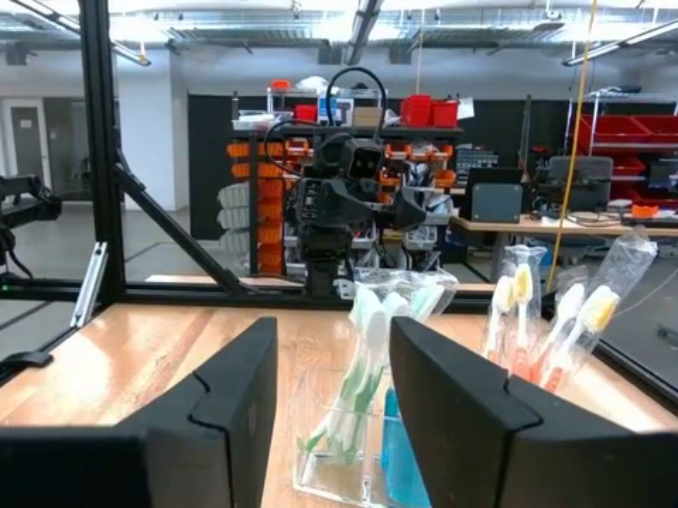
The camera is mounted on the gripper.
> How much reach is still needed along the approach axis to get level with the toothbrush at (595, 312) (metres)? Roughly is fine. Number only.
0.19
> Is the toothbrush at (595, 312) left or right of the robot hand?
right
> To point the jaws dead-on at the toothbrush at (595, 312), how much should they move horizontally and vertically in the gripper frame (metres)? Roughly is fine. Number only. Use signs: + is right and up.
(0.20, -0.09)
